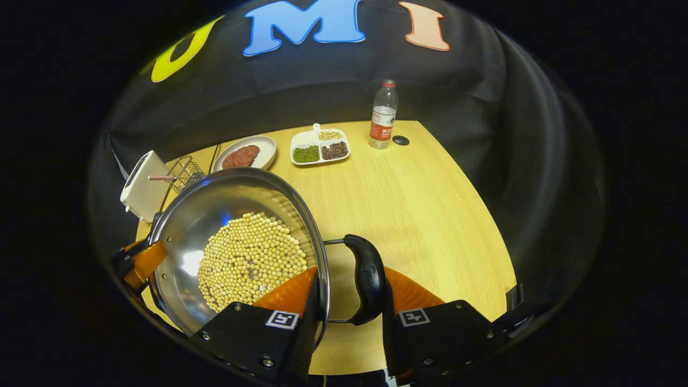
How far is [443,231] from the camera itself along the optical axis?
1.002 ft

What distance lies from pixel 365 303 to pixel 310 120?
0.590 m

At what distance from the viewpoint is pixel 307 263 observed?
6.64 inches

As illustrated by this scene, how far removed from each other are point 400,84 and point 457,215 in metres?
0.486

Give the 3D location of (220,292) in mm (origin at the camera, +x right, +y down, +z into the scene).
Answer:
(-157, 135, 142)

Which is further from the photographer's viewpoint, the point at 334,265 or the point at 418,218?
the point at 418,218

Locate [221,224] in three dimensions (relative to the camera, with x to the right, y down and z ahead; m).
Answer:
(-0.182, 0.045, 0.202)

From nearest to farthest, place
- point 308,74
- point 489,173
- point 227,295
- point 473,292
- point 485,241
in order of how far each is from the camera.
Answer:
point 227,295 → point 473,292 → point 485,241 → point 308,74 → point 489,173

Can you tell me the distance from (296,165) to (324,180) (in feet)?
0.322

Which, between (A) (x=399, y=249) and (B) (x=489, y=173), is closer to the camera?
(A) (x=399, y=249)

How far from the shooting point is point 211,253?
0.176 meters

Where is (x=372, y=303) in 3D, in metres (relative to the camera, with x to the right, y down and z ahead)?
(0.019, 0.081, 0.095)

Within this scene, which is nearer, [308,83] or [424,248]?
[424,248]

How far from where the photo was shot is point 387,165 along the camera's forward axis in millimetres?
424

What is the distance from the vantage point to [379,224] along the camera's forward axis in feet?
1.045

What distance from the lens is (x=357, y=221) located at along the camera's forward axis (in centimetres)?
32.3

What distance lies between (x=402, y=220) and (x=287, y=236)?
0.224 metres

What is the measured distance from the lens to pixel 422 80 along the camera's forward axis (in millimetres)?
412

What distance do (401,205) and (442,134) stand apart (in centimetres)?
50.2

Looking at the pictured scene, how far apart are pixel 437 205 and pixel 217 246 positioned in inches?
16.63

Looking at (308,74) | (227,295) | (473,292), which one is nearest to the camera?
(227,295)

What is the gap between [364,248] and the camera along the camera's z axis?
12.6 centimetres

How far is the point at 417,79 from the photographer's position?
0.407m
